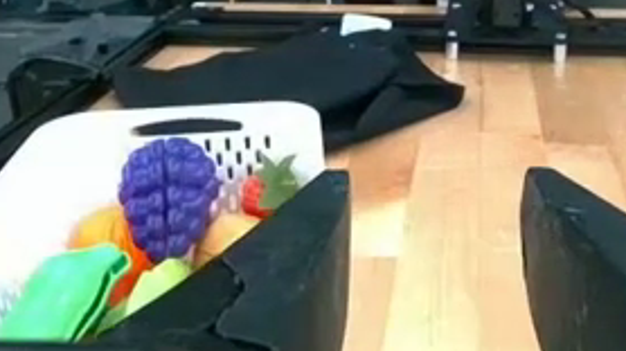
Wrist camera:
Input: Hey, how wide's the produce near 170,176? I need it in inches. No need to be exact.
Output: 2
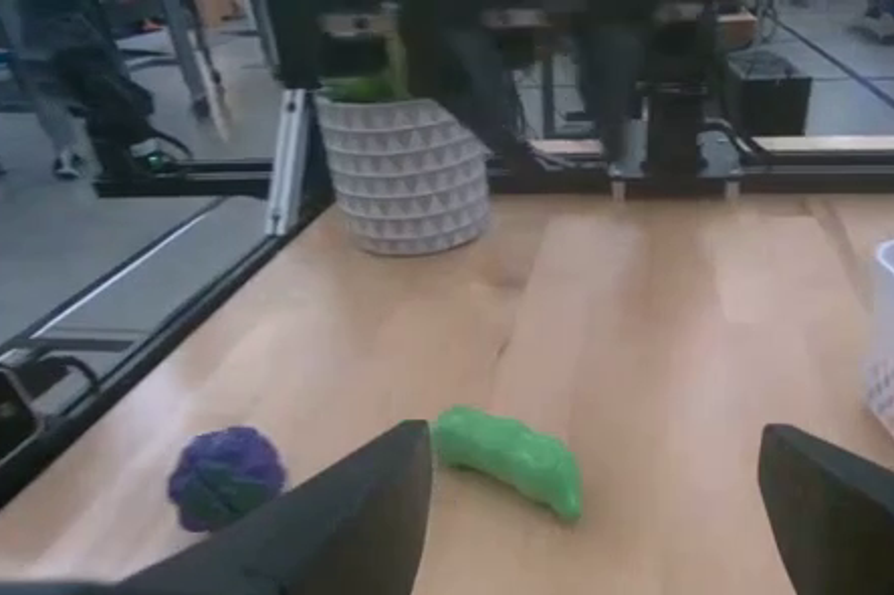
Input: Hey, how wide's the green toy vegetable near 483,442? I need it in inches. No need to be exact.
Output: 1
